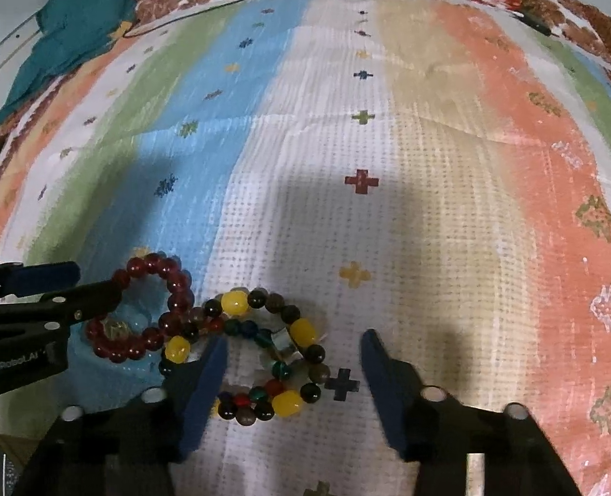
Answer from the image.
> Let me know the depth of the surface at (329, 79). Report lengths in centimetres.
23.2 cm
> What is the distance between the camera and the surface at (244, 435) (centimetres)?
12.2 cm
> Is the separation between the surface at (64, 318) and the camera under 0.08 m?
No
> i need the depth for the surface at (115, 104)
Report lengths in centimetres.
28.7 cm
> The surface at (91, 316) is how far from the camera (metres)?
0.120 m
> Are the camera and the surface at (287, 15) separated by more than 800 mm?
No
